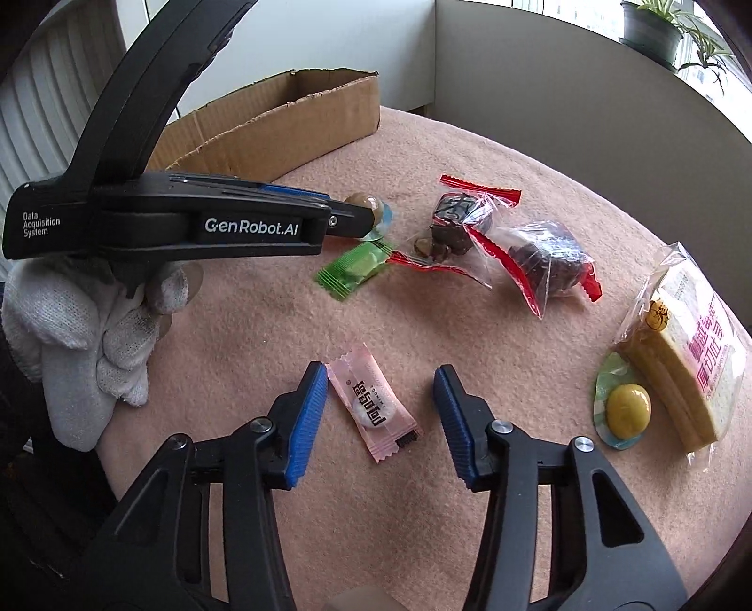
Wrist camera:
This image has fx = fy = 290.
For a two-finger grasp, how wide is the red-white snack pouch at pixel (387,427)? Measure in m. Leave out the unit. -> 0.020
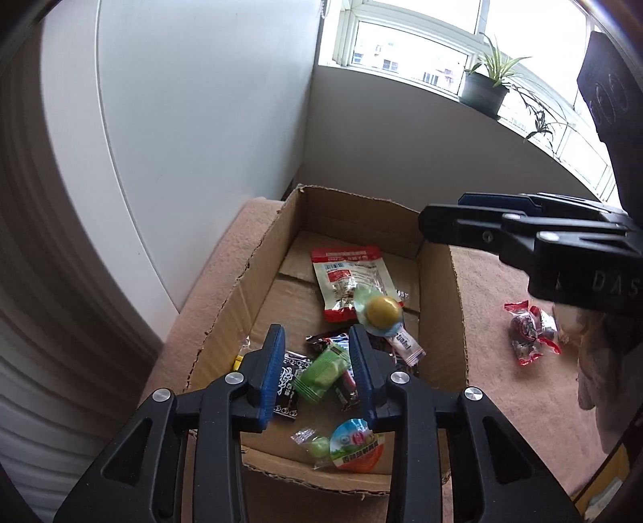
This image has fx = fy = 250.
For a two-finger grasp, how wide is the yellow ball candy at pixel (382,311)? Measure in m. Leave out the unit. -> 0.025
